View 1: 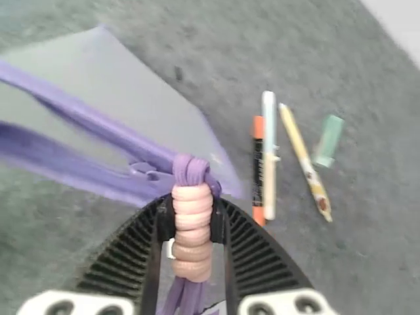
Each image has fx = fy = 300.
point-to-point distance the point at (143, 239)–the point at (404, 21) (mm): 407
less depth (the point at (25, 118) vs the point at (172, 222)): point at (172, 222)
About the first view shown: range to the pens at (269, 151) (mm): 327
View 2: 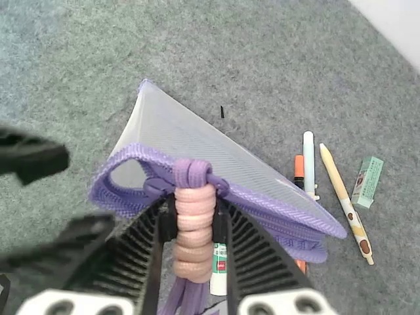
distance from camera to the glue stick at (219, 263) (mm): 305
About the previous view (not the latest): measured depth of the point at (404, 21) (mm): 357
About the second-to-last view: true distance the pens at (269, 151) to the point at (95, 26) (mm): 223
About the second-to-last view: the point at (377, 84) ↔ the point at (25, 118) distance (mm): 394
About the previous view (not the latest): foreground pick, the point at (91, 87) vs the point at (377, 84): point at (91, 87)
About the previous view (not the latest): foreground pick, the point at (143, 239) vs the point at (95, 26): point at (143, 239)
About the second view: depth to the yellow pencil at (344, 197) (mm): 333
